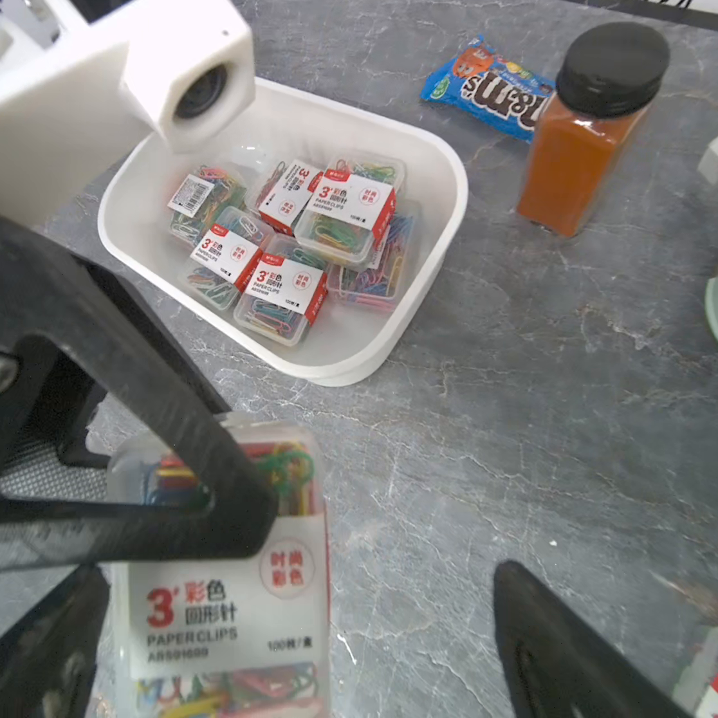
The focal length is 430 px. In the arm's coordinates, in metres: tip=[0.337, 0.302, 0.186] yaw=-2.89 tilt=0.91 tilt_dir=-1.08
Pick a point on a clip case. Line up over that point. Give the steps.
Clip case: at (231, 615)
Going straight down, the gripper lands at: (311, 574)
Error right in the picture ≈ -0.019 m
Error up in the picture ≈ -0.009 m
Picture right, in the arm's axes = (cos(yaw), sin(yaw)) = (cos(-2.89), sin(-2.89)) = (-0.969, -0.249)
Picture up, in the arm's axes = (-sin(yaw), cos(yaw)) = (0.249, -0.969)
Move = error right × picture right + error up × picture up = -0.019 × (-0.969, -0.249) + (-0.009) × (0.249, -0.969) = (0.016, 0.013) m
Goal = tip + move = (0.337, 0.302) + (0.016, 0.013) = (0.353, 0.315) m
Distance to move = √(0.016² + 0.013²) = 0.021 m
Lined up already (within 0.02 m)? 0.021 ≥ 0.02, so no
